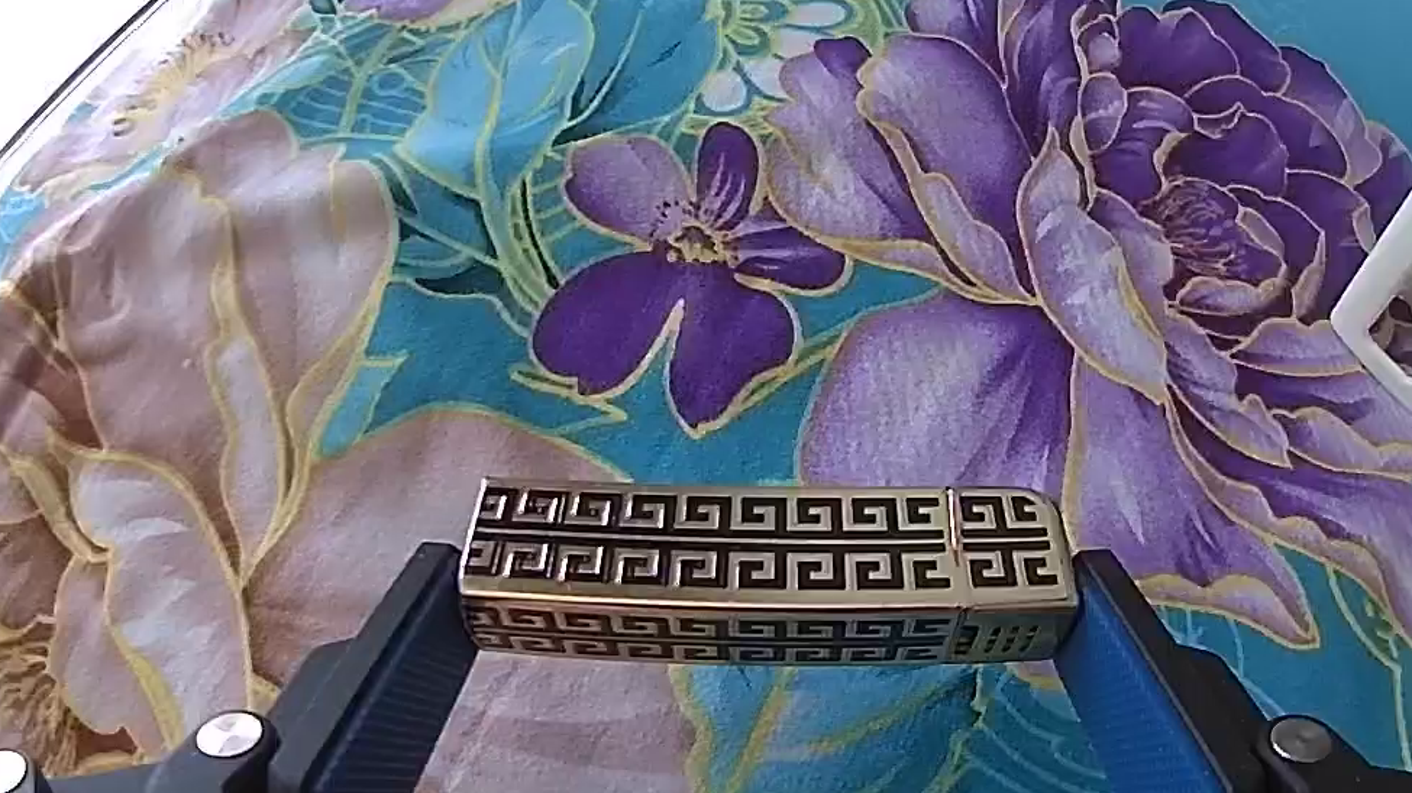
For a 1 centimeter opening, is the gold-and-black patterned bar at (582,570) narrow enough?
no
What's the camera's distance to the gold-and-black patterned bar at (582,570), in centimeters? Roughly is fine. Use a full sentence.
The gold-and-black patterned bar at (582,570) is at a depth of 11 centimeters.
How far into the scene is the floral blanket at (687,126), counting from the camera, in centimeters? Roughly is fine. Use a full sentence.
The depth of the floral blanket at (687,126) is 20 centimeters.
